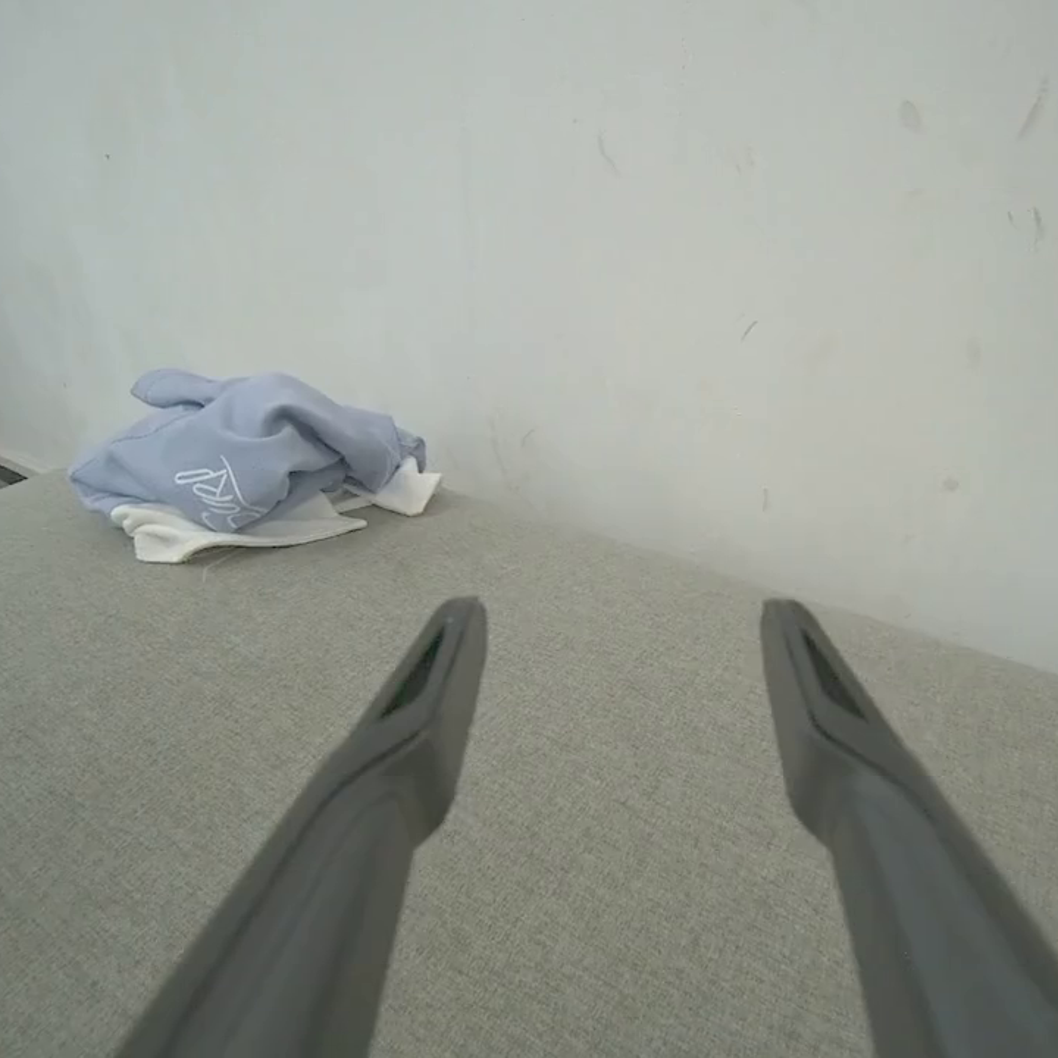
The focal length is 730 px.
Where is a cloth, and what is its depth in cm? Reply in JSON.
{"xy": [241, 438], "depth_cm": 40.5}
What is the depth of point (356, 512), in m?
0.492
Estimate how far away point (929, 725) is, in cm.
32.9
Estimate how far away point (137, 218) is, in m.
0.799
